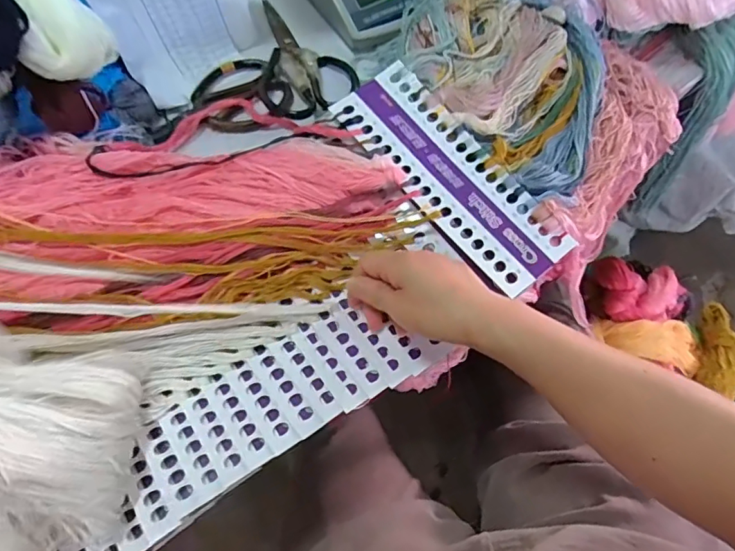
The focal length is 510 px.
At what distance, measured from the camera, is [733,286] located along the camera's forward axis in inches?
44.07

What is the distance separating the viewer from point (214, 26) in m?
0.590

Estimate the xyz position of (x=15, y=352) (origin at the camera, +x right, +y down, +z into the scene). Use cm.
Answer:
(-26.4, 5.8, 40.9)

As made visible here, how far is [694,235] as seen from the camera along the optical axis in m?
1.132

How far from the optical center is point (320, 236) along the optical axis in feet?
1.461

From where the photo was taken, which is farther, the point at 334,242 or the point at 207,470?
the point at 334,242

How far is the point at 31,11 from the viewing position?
458 millimetres

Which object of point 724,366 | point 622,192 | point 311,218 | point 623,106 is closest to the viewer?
point 311,218

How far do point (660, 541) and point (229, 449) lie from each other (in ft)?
1.276

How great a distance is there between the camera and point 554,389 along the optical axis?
331 mm

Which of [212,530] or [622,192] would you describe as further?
[212,530]

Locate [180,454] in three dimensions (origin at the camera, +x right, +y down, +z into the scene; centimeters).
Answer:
(-13.8, 13.4, 39.2)

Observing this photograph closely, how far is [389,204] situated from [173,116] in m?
0.288

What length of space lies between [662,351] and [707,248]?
0.493 m

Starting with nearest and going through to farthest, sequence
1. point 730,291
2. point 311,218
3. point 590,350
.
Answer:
point 590,350
point 311,218
point 730,291

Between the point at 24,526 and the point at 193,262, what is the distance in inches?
8.27

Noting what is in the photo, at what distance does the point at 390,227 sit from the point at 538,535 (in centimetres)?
31.3

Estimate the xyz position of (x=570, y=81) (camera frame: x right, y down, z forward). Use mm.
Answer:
(205, -196, 492)

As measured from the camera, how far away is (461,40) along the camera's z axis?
533 mm

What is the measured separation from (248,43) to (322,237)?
0.313 metres

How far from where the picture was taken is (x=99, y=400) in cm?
36.8

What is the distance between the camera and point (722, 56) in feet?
1.817

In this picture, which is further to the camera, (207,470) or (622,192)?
(622,192)
